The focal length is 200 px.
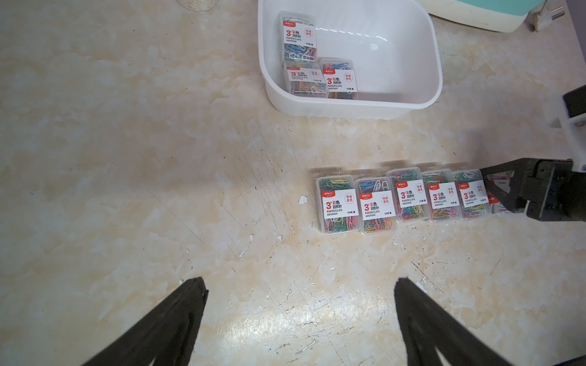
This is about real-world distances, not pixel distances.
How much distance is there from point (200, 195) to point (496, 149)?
1.541 ft

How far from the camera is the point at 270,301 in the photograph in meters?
0.249

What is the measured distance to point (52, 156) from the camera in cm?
23.1

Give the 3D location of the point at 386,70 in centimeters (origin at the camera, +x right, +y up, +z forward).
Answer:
(14.9, 16.2, 33.1)

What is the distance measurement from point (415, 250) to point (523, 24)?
495mm

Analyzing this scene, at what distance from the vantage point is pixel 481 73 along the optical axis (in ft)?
1.204

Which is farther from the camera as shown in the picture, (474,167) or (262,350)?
(474,167)

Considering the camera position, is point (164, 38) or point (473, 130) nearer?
point (164, 38)

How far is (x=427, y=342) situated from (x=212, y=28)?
37.2cm

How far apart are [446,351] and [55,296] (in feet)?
1.106

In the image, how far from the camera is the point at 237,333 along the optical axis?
23.7cm

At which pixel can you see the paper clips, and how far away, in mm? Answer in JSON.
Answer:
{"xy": [409, 200], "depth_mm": 272}

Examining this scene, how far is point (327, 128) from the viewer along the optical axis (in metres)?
0.300

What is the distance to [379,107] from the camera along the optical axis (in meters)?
0.253

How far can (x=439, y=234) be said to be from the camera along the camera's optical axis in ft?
0.994

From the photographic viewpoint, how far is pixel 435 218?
28.1 cm

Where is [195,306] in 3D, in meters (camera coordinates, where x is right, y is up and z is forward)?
(-0.046, -0.057, 0.096)

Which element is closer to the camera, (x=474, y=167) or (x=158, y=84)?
(x=158, y=84)
